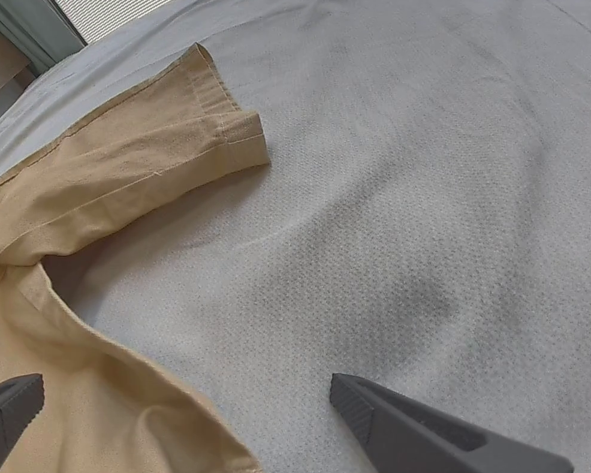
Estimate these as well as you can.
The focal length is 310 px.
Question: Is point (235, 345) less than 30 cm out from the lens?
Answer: yes

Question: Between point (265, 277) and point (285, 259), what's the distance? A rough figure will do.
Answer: They're about 1 cm apart.

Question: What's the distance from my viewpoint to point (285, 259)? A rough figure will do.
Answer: 13 cm, roughly.

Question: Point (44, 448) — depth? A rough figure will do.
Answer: Approximately 9 cm.

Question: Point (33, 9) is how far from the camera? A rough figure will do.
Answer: 68 cm.

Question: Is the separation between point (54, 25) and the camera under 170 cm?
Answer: yes

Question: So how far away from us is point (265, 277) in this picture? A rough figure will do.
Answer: Approximately 12 cm.

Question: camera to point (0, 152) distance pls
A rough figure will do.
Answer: Approximately 39 cm.

